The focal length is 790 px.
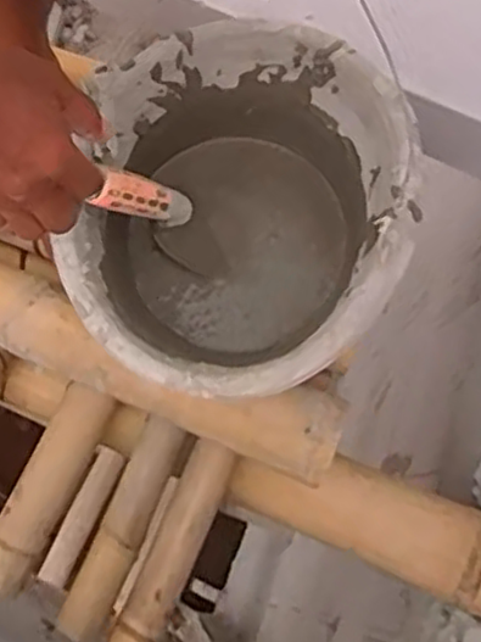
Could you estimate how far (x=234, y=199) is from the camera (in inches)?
28.79

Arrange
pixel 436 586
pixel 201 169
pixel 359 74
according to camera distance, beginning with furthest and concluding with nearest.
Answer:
pixel 436 586, pixel 201 169, pixel 359 74

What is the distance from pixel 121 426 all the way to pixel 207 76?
0.368m

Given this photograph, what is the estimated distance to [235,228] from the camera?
2.381 ft

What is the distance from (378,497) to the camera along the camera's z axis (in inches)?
32.27

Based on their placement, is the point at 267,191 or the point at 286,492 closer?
the point at 267,191

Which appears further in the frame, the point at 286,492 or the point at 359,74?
the point at 286,492

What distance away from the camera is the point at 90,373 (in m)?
0.733

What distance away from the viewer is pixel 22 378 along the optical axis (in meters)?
0.845

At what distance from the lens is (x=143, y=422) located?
32.20 inches

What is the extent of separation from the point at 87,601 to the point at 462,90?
0.607 m

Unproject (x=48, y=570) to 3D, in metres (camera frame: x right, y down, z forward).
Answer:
(-0.176, 0.221, 0.750)

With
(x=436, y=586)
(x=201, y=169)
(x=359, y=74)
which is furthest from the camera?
(x=436, y=586)

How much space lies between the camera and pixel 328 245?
0.731 metres

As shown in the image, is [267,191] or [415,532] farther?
[415,532]

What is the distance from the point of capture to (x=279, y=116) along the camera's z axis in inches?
27.64

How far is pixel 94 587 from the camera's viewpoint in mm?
741

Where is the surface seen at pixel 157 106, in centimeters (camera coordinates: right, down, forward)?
(-6.8, -18.1, 64.7)

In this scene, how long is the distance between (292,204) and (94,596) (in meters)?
0.390

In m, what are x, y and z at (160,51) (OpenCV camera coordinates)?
(-0.062, -0.214, 0.600)

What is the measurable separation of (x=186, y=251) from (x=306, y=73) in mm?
183

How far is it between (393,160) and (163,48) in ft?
0.645

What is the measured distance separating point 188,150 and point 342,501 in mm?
363
